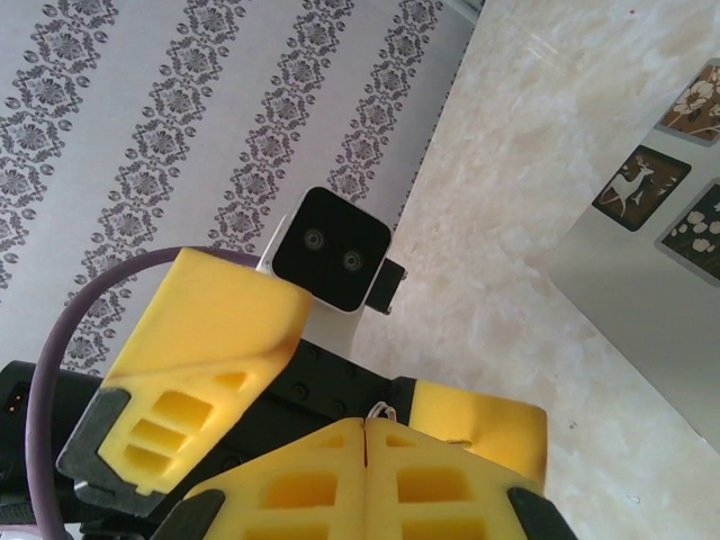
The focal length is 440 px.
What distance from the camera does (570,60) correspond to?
0.444 meters

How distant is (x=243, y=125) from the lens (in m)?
0.630

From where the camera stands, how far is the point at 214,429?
89 mm

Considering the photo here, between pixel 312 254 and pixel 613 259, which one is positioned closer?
pixel 312 254

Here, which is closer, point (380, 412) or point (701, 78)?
point (380, 412)

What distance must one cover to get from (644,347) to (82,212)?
0.624m

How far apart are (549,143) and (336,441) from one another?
0.427 metres

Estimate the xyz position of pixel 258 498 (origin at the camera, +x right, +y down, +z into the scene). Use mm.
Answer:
(-15, 32, 63)

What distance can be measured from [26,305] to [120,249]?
13.2 cm

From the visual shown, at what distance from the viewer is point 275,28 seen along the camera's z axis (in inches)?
24.71

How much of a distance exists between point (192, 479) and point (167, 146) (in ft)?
1.844

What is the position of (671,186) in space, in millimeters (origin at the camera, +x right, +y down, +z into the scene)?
(152, -43, 214)

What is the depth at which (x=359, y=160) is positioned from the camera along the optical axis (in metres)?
0.702

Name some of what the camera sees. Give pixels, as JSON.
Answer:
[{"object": "thin silvery ring", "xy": [383, 411]}]

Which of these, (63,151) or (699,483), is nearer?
(699,483)

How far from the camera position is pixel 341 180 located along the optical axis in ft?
2.282

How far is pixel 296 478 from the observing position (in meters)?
0.071

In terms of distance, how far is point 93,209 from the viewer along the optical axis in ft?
1.882
